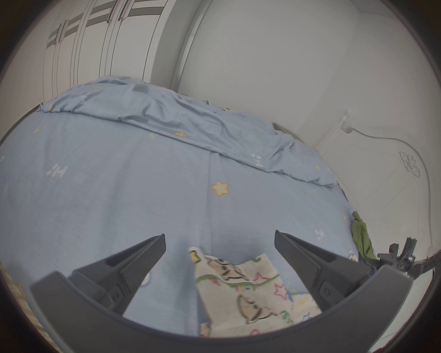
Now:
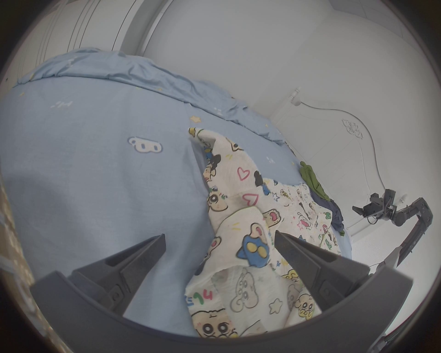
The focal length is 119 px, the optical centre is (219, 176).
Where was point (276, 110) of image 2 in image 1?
[325, 139]
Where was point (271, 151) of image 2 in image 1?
[321, 211]
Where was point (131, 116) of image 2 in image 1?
[121, 203]
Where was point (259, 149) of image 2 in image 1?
[308, 218]
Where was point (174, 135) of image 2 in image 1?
[175, 243]
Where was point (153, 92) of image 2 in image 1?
[171, 139]
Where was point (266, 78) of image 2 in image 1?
[311, 100]
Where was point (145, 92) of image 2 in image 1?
[158, 143]
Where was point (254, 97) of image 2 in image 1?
[299, 121]
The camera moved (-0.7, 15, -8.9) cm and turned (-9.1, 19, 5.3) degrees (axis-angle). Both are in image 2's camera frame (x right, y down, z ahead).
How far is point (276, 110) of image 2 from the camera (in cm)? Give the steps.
In image 1: (325, 139)
Lens distortion: too large to triangulate
Depth by eye ≈ 119.1 cm
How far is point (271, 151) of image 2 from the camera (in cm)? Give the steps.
In image 1: (321, 211)
Lens distortion: too large to triangulate
Depth by eye ≈ 52.9 cm
